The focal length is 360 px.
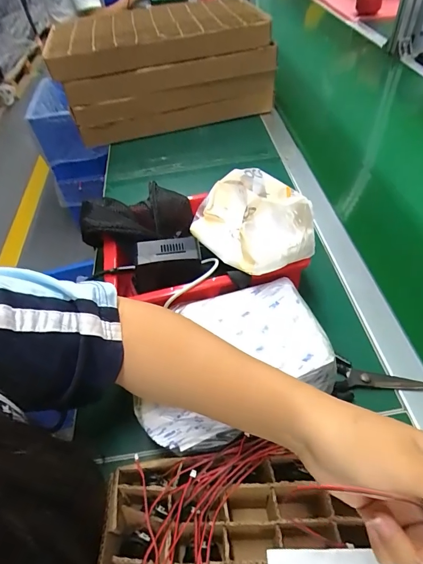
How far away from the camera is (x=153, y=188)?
0.499 meters

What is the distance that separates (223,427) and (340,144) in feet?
2.600

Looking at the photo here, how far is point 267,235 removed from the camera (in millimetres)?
395

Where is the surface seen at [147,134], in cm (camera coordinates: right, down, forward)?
(-14.2, -32.9, 79.1)

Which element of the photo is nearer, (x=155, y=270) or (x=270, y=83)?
(x=155, y=270)

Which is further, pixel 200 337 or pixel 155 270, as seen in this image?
pixel 155 270

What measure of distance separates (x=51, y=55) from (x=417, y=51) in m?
1.127

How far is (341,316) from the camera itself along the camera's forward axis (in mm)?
449

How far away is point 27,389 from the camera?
26.7cm

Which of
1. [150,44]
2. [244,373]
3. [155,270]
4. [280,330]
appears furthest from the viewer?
[150,44]

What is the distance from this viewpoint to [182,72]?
2.408 ft

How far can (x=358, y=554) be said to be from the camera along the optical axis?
0.258 m

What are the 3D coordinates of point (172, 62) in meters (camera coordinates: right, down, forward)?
(-0.079, -0.444, 0.715)

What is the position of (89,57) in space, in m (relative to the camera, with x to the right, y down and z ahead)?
(-0.234, -0.429, 0.676)

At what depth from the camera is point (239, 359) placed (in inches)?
10.83

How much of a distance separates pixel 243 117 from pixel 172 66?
0.199m

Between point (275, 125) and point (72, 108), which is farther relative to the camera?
point (275, 125)

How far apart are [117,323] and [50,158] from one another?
150.6 cm

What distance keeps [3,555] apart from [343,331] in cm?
38.7

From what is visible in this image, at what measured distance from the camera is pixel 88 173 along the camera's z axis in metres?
1.556

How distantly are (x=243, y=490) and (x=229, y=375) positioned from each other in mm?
106

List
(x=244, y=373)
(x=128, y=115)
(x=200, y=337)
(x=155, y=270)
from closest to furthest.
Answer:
(x=244, y=373), (x=200, y=337), (x=155, y=270), (x=128, y=115)

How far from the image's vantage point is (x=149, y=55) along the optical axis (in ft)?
2.225
